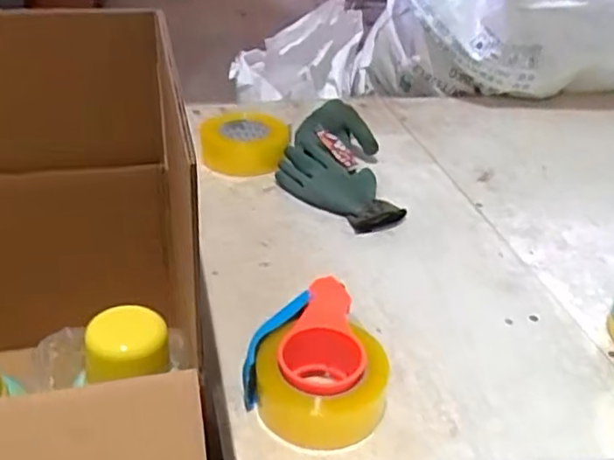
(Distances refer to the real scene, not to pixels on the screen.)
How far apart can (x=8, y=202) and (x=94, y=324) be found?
343 mm

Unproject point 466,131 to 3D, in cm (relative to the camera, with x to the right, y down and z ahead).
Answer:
(28.1, -17.3, 114.9)

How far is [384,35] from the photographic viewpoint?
1.41m

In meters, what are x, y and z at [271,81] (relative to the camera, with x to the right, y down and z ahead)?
(-0.073, -0.304, 1.339)

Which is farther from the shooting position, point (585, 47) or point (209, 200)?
point (585, 47)

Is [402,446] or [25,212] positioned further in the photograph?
[25,212]

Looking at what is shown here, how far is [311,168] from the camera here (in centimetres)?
95.6

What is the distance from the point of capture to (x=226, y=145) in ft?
3.28

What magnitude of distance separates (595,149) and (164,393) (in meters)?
0.86

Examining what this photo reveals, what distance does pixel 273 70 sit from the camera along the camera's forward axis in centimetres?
132.6

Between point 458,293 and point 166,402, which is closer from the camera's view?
point 166,402

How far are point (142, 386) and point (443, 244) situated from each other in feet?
1.48

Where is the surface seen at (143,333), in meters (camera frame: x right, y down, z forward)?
(-0.158, 0.100, 0.630)

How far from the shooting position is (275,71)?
1.33 metres

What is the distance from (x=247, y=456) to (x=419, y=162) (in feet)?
2.00

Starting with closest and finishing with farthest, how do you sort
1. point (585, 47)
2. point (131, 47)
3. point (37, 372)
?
point (37, 372) → point (131, 47) → point (585, 47)

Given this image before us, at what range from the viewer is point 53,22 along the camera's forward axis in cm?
75.4

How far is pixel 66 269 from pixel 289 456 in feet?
1.81

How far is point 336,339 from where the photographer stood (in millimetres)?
589

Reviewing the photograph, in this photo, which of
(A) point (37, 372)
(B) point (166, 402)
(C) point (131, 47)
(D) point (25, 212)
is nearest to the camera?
(B) point (166, 402)

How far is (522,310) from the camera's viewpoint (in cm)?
74.5

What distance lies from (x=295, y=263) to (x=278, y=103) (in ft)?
1.69

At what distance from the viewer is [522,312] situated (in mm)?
741
